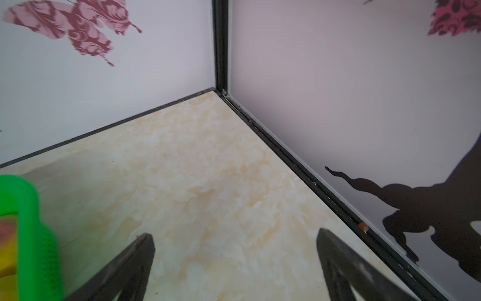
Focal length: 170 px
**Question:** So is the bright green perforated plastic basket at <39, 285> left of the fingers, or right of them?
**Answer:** Confirmed: left.

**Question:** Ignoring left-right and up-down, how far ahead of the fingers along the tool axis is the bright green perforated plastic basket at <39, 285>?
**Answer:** 0.031 m or so.

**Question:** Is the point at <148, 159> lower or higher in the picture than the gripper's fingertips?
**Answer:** In the picture, the point at <148, 159> appears higher than the gripper's fingertips.

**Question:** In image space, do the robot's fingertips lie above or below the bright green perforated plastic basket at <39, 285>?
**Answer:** In the image, the robot's fingertips are above the bright green perforated plastic basket at <39, 285>.

